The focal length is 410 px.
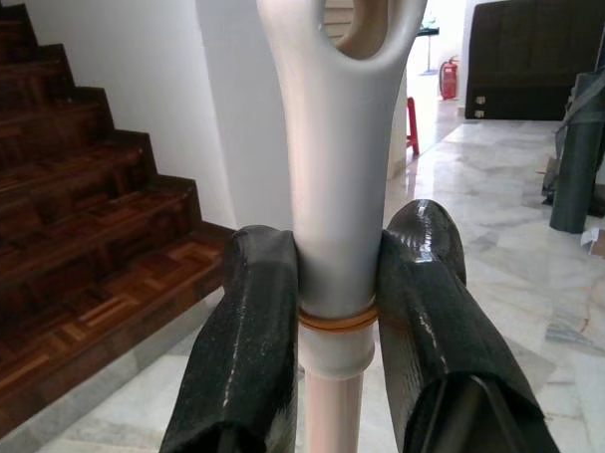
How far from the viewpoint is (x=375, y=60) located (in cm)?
6.7

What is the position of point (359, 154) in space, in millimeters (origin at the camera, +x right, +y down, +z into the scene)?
(11, -14, 79)

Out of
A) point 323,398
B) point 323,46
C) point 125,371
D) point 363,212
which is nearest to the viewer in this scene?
point 323,46

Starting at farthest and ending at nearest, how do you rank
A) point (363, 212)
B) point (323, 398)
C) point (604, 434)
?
1. point (604, 434)
2. point (323, 398)
3. point (363, 212)

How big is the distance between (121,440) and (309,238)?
1137 millimetres

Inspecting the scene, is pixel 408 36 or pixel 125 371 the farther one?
pixel 125 371

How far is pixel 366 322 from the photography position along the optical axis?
0.328 ft

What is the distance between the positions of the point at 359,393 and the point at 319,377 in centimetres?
2.3

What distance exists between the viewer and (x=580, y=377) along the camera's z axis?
103.2cm

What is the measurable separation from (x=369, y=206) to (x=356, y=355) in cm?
4.4

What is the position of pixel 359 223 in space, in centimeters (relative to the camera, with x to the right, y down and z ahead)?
(1.2, -0.1, 8.5)

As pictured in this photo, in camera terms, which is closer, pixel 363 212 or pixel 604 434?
pixel 363 212

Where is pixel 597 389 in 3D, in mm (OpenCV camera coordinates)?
(728, 404, 1001)

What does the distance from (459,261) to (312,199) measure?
4.4 centimetres

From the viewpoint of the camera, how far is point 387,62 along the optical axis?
6.8 cm

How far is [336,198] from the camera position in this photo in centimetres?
8.2

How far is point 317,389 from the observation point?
11.6 cm

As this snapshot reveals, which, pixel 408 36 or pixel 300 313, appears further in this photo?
pixel 300 313

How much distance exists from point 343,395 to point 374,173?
0.067 m

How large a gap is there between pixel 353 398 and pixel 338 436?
0.058 ft

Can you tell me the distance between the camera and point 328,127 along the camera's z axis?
0.074 metres

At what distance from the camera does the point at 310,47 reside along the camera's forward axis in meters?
0.065

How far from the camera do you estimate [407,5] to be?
0.067m
